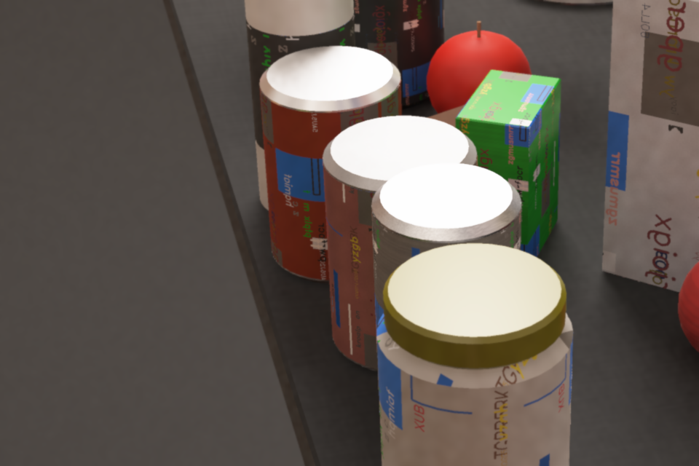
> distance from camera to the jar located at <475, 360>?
Somewhere near 0.64 metres.
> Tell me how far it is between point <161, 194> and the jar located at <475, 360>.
Roughly 2.15 metres in a straight line.
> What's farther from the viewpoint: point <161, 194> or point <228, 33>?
Point <161, 194> lies farther out.
